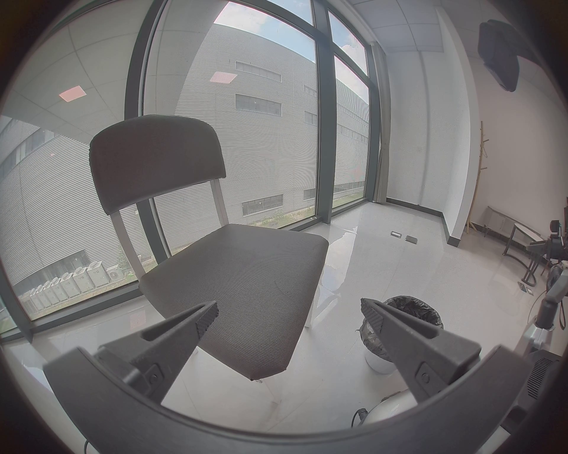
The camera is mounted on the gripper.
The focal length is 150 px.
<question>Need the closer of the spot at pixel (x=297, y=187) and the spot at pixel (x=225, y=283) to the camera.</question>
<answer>The spot at pixel (x=225, y=283).</answer>
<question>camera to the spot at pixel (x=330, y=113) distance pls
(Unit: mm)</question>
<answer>1194 millimeters.</answer>
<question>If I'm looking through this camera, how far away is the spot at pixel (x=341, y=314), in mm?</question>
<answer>646 millimeters.</answer>
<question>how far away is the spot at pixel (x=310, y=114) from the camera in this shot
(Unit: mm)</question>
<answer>1233 millimeters.</answer>
